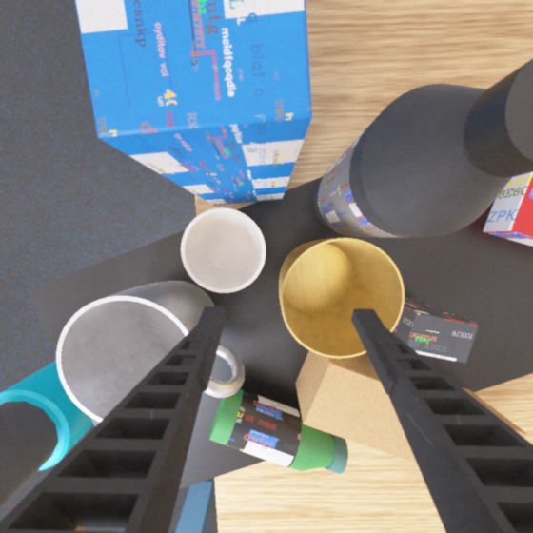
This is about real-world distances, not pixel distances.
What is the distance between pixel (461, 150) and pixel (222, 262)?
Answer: 7.1 in
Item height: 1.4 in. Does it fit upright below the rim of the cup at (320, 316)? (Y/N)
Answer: Y
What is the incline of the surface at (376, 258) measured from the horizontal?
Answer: 89 degrees
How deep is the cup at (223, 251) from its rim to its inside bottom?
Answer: 1.6 in
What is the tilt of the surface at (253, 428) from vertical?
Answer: 60 degrees
